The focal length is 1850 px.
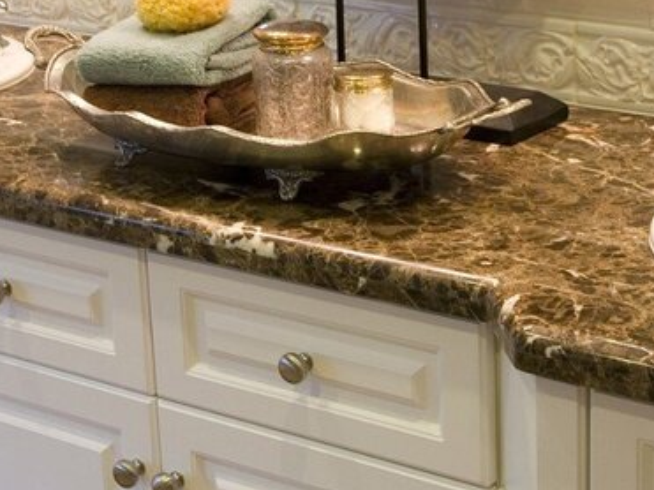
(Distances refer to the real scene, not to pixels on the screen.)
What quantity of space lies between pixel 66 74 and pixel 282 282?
1.42 ft

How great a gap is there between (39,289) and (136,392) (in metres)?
0.15

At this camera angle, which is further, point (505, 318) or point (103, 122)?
point (103, 122)

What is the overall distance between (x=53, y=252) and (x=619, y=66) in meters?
0.64

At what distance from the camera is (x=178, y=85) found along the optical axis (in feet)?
6.13

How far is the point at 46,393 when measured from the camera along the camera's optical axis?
1898 mm

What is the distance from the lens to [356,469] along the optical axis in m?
1.68

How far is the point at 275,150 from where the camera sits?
1.70m

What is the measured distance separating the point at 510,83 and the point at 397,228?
470 millimetres

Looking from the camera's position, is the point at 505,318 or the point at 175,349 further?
the point at 175,349

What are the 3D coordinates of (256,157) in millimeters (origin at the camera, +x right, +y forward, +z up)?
(-65, 1710, 81)

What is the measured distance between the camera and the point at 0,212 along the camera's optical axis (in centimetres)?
182

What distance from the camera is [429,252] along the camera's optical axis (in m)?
1.59

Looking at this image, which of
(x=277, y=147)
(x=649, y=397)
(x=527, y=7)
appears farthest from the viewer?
(x=527, y=7)

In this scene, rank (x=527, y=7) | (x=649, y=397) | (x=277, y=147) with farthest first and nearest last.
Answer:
(x=527, y=7) > (x=277, y=147) > (x=649, y=397)

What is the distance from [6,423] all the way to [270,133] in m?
0.43

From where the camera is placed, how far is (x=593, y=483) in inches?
57.4

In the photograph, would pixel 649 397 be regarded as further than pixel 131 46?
No

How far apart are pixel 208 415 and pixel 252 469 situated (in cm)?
7

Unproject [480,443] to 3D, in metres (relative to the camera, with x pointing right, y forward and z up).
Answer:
(0.13, 1.58, -0.17)

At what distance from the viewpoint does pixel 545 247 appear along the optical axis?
1602 mm

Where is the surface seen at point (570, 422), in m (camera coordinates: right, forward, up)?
(0.19, 1.45, -0.14)

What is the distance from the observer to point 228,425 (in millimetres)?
1762
